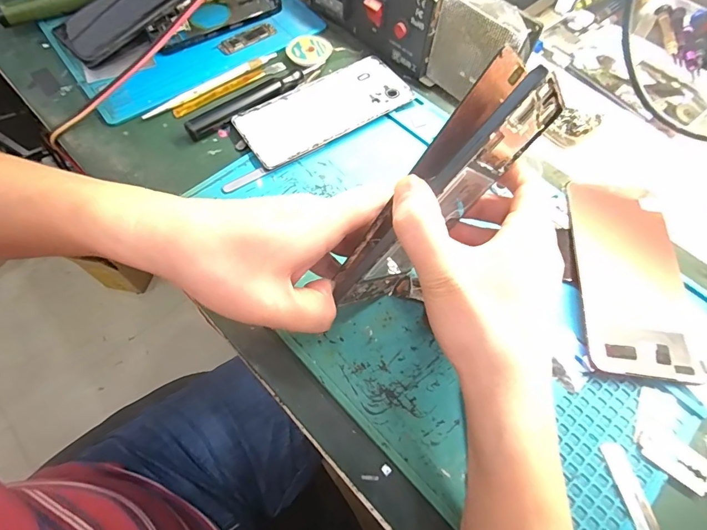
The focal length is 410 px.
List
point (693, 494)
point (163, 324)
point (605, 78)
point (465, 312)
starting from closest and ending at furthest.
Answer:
point (465, 312) < point (693, 494) < point (605, 78) < point (163, 324)

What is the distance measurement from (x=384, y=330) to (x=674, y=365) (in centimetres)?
19.0

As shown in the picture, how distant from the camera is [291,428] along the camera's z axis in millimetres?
486

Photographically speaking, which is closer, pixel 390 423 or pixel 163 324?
pixel 390 423

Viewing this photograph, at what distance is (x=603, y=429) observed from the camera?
0.860 ft

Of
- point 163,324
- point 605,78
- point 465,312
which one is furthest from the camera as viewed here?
point 163,324

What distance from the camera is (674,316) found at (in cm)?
28.9

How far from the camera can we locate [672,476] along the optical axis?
0.250 metres

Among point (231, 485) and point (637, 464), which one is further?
point (231, 485)

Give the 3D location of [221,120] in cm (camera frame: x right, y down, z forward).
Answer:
(-12.1, -13.3, 37.9)

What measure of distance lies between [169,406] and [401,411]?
347 millimetres

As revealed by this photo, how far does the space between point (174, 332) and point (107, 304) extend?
22.7 cm

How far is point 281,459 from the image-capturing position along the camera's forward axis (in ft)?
1.581

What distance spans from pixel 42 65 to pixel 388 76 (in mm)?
356

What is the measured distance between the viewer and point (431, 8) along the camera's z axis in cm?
34.6

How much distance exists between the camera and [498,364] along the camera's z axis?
0.185 metres

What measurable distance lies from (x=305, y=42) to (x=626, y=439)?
1.449ft

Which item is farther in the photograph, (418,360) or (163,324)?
(163,324)

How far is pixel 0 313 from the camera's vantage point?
44.38 inches

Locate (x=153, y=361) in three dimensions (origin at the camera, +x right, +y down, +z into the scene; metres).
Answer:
(-0.513, 0.247, 1.056)

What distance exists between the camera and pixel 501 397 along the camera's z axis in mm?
182

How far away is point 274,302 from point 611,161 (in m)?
0.332

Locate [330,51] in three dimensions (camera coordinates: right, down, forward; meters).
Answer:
(-0.024, -0.220, 0.424)
